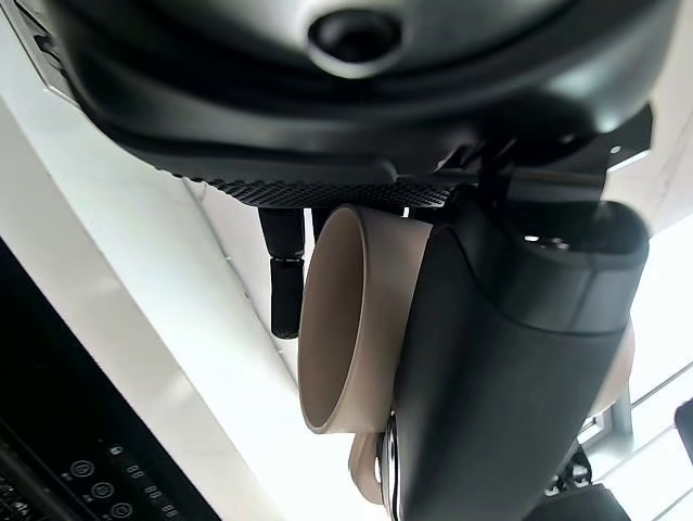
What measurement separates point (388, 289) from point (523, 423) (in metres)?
0.042

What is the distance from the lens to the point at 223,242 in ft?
2.458

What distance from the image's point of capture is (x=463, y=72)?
0.043 metres

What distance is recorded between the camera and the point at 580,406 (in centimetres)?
5.7

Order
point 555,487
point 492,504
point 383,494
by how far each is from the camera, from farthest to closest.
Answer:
point 555,487
point 383,494
point 492,504

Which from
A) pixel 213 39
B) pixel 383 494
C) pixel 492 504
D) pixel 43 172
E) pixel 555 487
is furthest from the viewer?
pixel 43 172

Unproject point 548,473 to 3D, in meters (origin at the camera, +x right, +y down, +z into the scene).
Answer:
(0.041, 0.044, 0.063)

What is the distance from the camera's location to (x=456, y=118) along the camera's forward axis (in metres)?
0.047

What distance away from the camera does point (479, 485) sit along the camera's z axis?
2.61 inches

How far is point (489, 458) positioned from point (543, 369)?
0.076 feet

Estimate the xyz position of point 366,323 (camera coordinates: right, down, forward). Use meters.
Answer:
(0.005, 0.017, 0.085)

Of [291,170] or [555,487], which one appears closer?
[291,170]

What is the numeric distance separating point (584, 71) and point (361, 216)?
6.6 centimetres

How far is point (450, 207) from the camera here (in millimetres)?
67

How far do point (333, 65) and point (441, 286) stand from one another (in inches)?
1.68

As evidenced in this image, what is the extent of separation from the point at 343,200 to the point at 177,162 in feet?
0.189

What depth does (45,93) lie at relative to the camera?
0.245 m

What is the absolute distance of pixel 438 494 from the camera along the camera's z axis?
0.232 ft

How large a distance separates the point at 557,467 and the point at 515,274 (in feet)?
0.147

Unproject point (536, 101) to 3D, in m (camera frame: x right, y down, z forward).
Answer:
(0.025, -0.021, 0.044)

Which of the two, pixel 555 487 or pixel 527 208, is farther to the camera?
pixel 555 487

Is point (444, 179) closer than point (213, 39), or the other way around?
point (213, 39)

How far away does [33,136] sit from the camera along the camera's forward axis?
202mm
